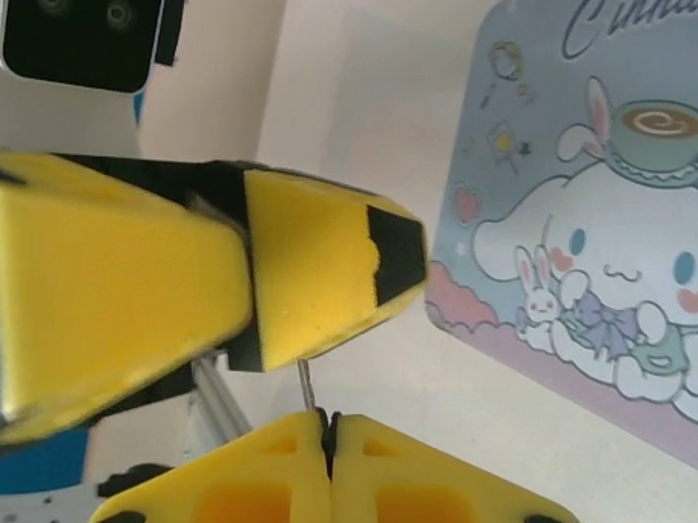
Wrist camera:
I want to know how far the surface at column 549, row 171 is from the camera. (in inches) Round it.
8 inches.

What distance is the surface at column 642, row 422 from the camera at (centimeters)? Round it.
16 centimeters.

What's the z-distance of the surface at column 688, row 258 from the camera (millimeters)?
153 millimeters.

